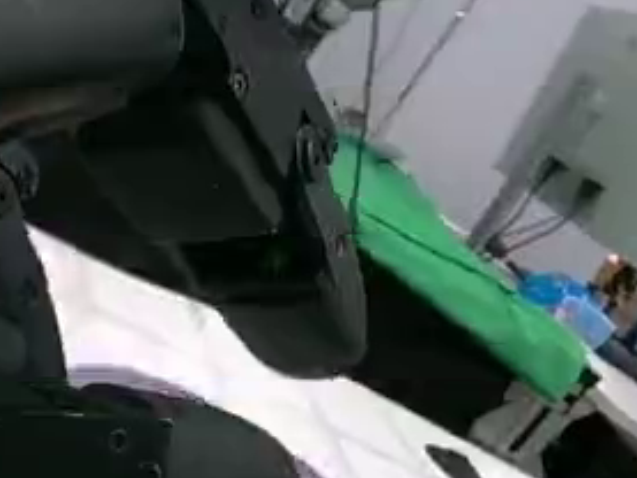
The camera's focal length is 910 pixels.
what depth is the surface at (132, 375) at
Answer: 40.1cm
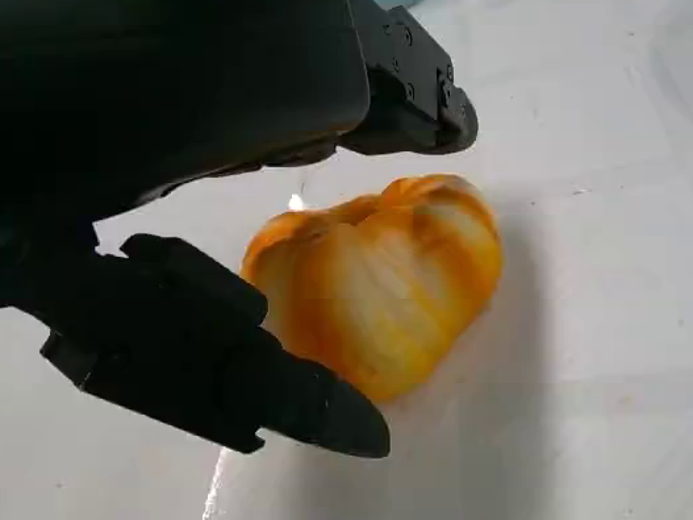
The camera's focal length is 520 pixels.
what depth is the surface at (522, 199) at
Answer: 21.7cm
